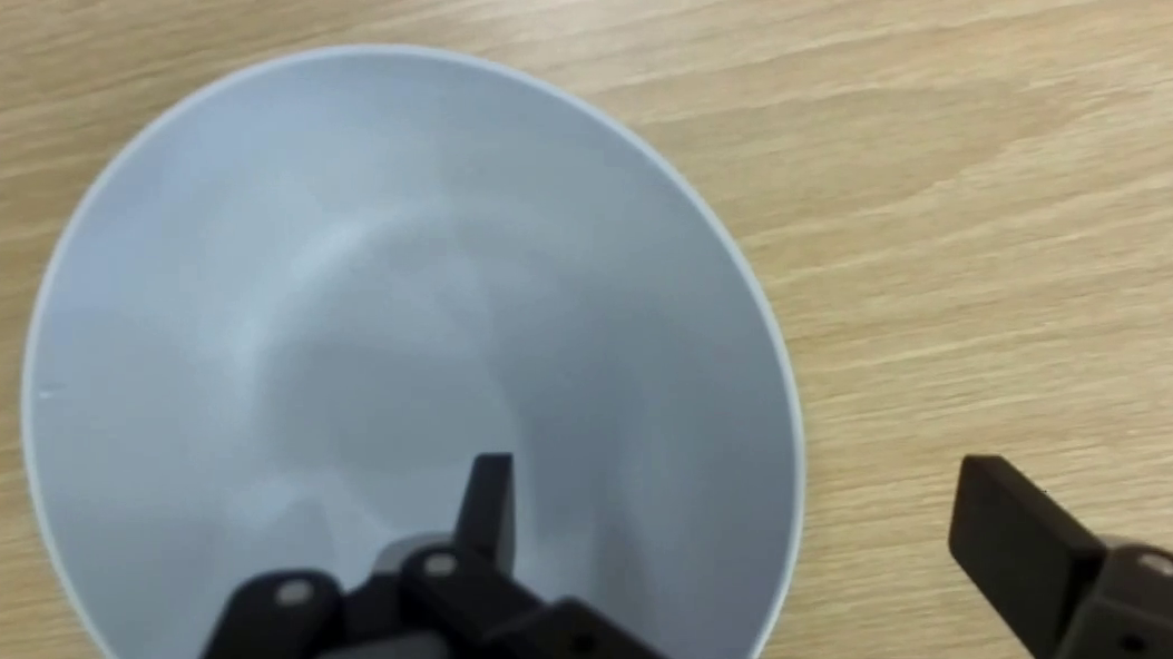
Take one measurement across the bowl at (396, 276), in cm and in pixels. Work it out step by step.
Actual span ≈ 15.6 cm
Edge pixels: (23, 402), (779, 334)
Span in the image = √((779 − 23)² + (402 − 334)²) = 759 px
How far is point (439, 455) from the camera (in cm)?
22.1
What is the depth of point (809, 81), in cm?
20.9
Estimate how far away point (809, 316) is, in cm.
22.1
